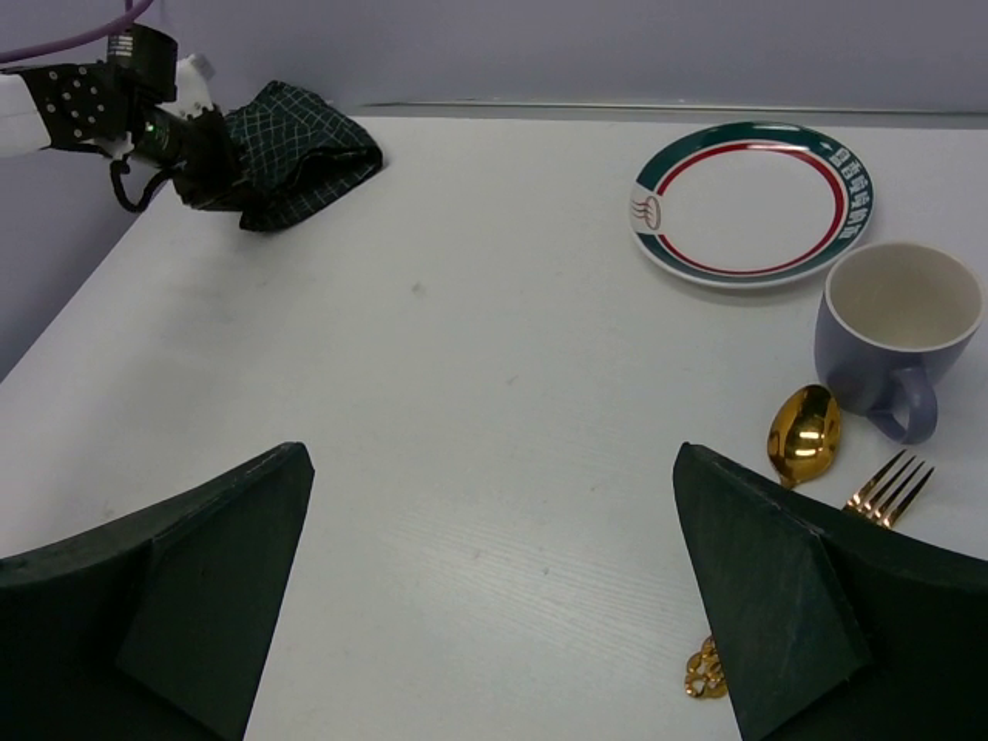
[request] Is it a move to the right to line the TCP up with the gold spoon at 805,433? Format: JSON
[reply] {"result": true}
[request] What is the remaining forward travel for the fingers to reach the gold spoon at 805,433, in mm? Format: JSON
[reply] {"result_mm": 149}
